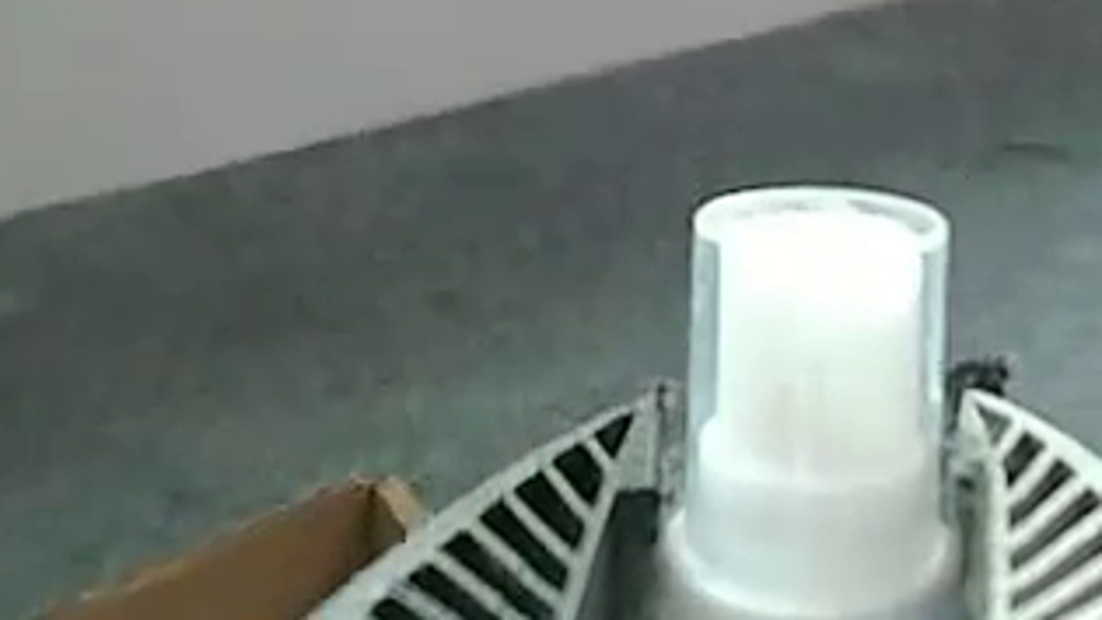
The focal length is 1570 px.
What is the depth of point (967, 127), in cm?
57.5
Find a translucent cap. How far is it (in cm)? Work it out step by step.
Location: (820, 366)
Endpoints: (810, 614), (815, 187)
Size in the image = √((815 - 810)² + (614 - 187)²) = 427 px
Real size ≈ 3.4 cm
Distance = focal length × real size / size in the image = 1570 × 3.4 / 427 = 12.5 cm
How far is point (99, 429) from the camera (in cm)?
42.1
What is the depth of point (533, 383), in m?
0.454
